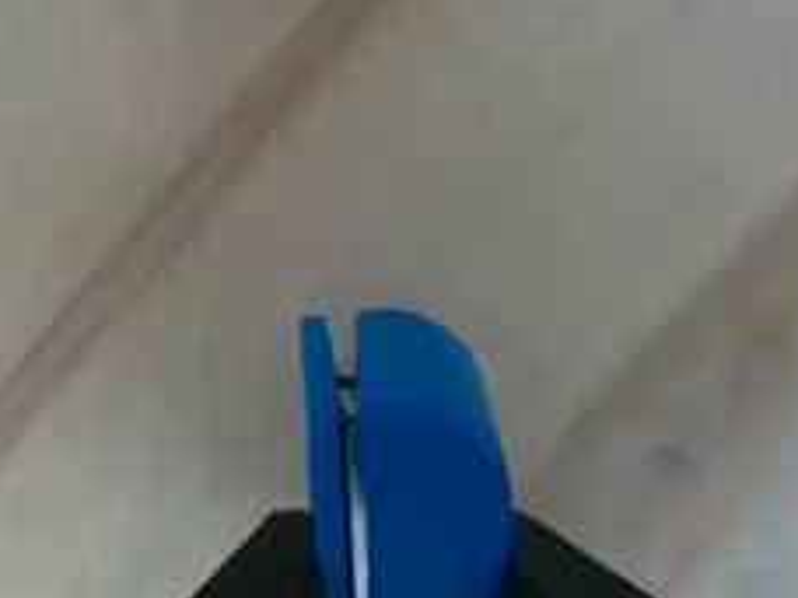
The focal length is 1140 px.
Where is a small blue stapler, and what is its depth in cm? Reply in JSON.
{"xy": [414, 498], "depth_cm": 9.5}
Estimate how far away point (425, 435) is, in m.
0.10
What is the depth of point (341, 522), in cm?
9.6
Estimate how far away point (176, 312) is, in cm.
11.7
